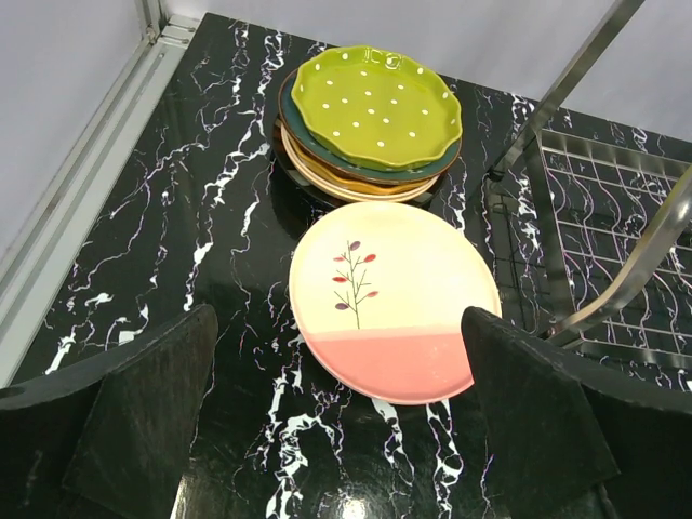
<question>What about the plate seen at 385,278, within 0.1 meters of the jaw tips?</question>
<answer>No</answer>
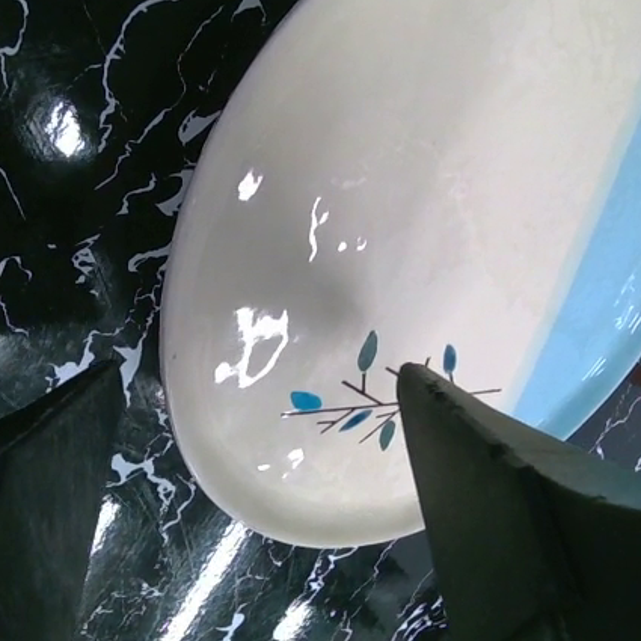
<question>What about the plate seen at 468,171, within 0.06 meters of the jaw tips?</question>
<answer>No</answer>
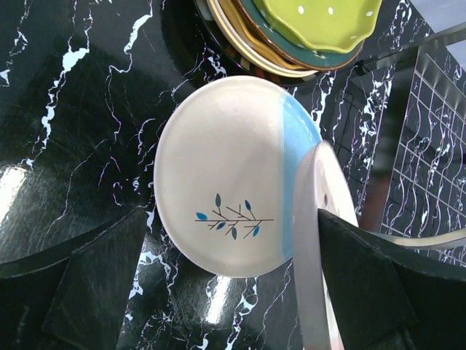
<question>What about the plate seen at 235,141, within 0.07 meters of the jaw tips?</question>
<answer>No</answer>
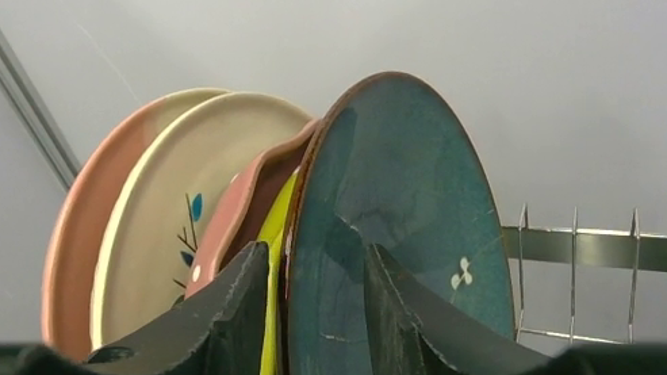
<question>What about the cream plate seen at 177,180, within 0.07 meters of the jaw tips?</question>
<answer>No</answer>
